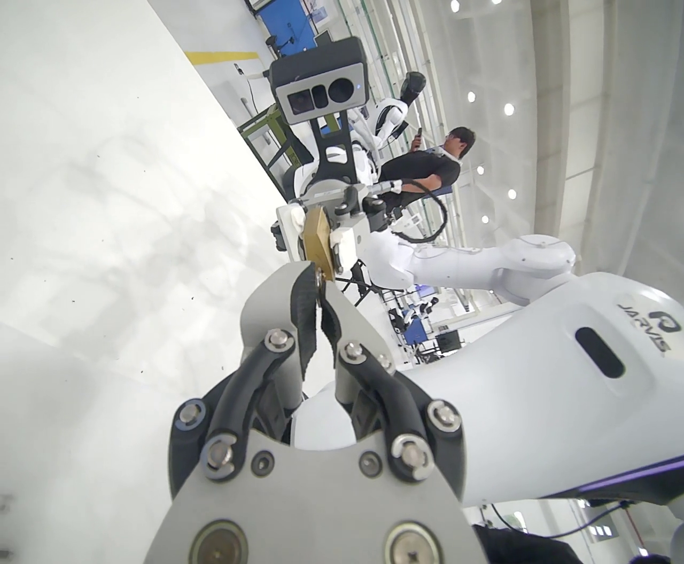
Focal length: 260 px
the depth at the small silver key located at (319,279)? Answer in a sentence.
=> I'd say 0.13 meters.
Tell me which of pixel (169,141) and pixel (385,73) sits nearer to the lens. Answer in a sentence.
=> Pixel (169,141) sits closer.
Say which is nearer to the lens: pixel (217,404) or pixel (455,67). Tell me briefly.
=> Pixel (217,404).
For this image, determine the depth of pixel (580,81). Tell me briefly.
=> Close to 2.78 meters.
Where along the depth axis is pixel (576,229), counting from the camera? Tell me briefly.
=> Looks like 4.18 meters.
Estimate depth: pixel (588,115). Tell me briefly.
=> Roughly 3.00 meters.
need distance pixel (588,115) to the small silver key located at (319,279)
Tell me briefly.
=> About 5.03 meters apart.
